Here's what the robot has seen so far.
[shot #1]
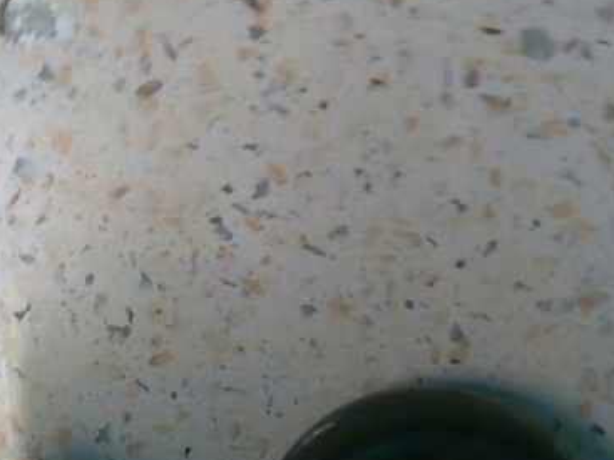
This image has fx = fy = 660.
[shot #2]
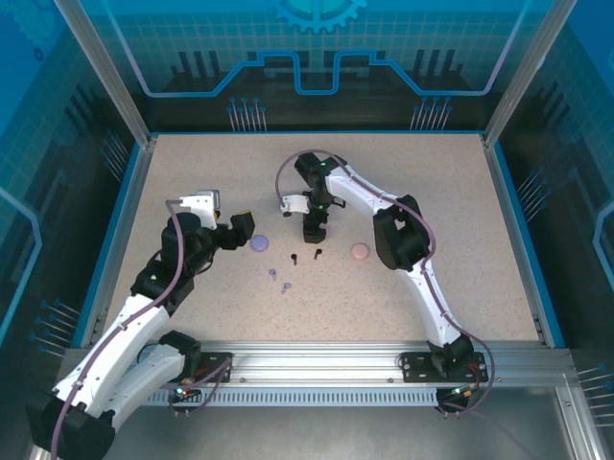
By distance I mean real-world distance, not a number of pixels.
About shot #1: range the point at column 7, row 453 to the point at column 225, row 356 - 3.9 centimetres
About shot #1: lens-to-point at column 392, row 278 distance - 9.6 centimetres
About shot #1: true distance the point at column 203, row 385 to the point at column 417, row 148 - 4.8 centimetres
